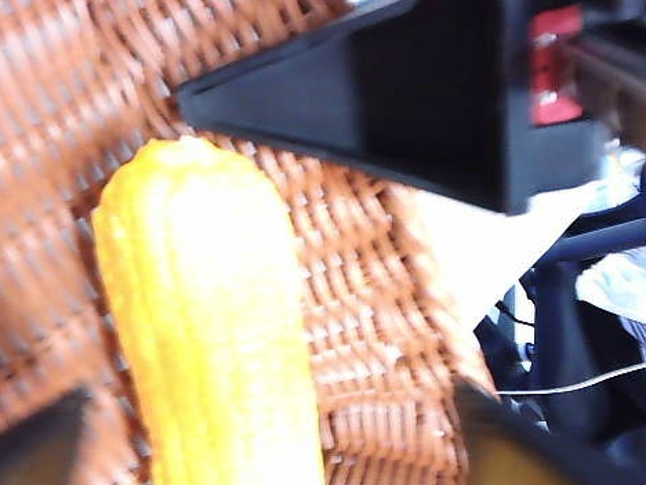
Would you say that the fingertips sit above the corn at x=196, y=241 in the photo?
no
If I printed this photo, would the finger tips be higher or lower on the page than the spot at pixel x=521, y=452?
higher
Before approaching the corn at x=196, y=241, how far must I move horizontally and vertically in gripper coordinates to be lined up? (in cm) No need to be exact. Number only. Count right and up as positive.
(-2, 2)
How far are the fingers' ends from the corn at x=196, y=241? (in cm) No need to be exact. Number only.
5
